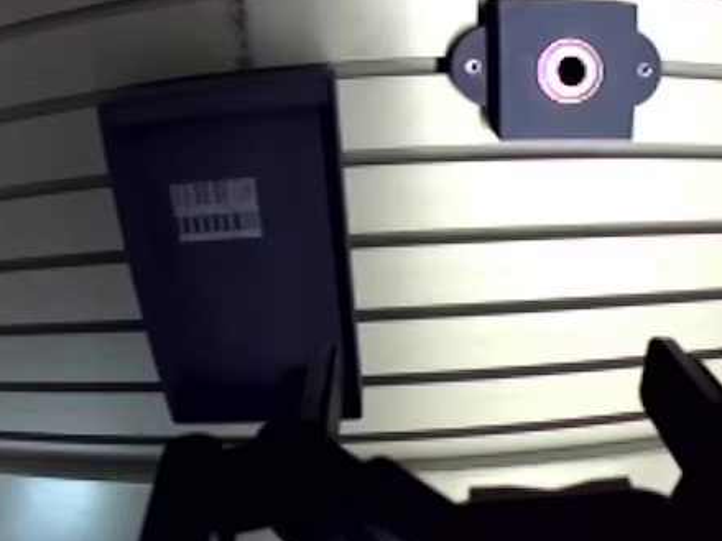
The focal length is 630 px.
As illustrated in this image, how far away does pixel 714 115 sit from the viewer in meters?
0.326

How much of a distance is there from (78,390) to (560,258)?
1.134 ft

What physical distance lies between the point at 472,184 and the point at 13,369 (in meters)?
0.350

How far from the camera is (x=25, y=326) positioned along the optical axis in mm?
404

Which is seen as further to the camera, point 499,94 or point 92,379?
point 92,379

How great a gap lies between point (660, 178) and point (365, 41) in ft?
0.624

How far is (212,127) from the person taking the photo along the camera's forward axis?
331 millimetres

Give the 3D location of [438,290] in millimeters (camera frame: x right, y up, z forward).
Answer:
(47, -12, 381)

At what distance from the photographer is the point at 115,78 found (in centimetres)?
32.5

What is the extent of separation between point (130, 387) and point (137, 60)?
22.8 cm

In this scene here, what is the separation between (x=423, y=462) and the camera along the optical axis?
0.443 meters

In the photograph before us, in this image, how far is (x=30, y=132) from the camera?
33.8 centimetres

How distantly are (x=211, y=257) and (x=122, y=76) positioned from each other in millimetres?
118

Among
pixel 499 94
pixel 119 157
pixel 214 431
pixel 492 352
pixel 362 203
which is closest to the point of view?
pixel 499 94

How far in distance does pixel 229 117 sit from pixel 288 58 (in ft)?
0.147

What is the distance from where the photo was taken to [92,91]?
0.329 metres

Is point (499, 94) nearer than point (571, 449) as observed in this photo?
Yes

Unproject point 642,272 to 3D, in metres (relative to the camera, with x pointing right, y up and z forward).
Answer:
(0.178, 0.000, 0.374)

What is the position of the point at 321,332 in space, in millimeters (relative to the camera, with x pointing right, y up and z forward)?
(-24, -39, 390)

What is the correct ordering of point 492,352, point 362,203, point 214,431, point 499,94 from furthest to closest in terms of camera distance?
point 214,431 → point 492,352 → point 362,203 → point 499,94

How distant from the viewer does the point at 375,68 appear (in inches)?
13.04

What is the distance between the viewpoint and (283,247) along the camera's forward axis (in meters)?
0.364

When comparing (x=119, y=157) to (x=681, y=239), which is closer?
(x=119, y=157)
